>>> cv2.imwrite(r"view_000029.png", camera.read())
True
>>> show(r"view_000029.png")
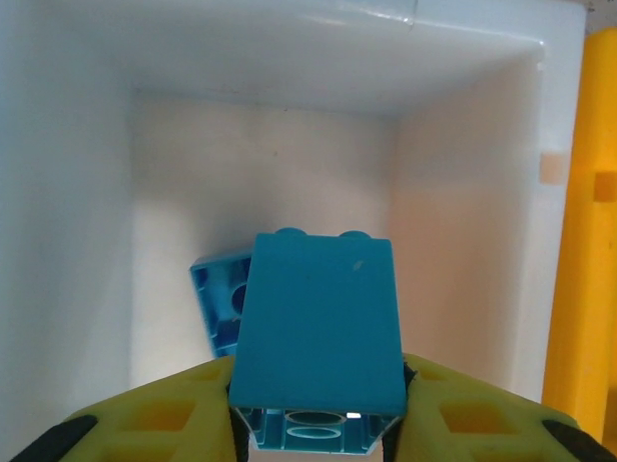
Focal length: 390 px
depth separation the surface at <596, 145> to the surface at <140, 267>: 6 centimetres
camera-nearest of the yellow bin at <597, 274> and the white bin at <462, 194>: the yellow bin
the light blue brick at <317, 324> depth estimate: 8 centimetres
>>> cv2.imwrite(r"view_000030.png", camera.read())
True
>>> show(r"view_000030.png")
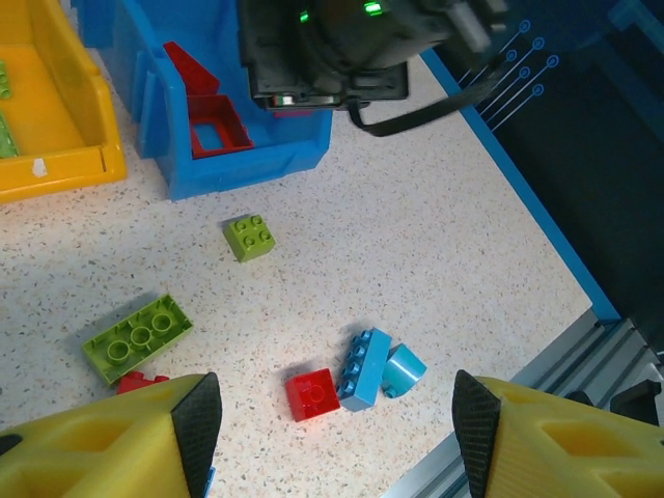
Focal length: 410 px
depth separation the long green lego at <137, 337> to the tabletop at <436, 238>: 21 centimetres
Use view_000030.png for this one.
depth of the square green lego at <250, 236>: 35 centimetres
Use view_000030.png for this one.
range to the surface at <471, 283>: 48 centimetres
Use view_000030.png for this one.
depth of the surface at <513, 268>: 53 centimetres
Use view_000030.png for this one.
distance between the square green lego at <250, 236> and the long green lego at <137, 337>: 12 centimetres
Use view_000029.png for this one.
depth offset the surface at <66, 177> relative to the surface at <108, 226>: -3 centimetres
